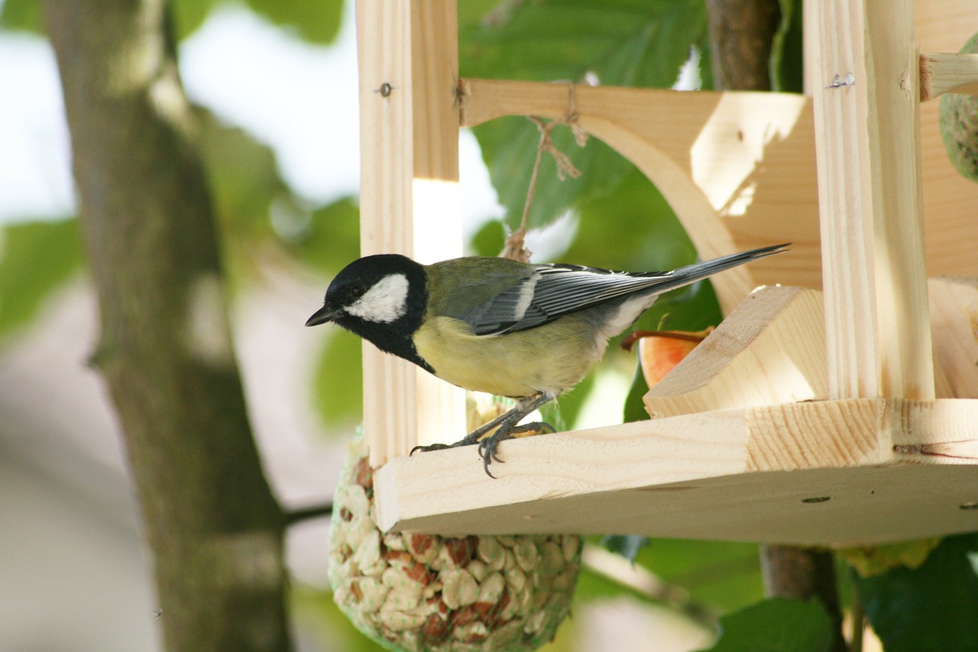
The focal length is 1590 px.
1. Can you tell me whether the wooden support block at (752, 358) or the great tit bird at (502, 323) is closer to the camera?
The wooden support block.
